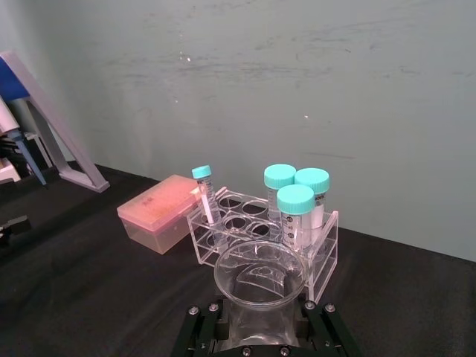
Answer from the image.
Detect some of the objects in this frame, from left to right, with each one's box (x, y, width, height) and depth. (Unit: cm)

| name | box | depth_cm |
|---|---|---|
| white pipette stand | [0, 51, 109, 142] | 51.9 |
| pink lidded plastic box | [118, 175, 81, 79] | 38.8 |
| clear plastic tube rack | [187, 187, 151, 116] | 34.5 |

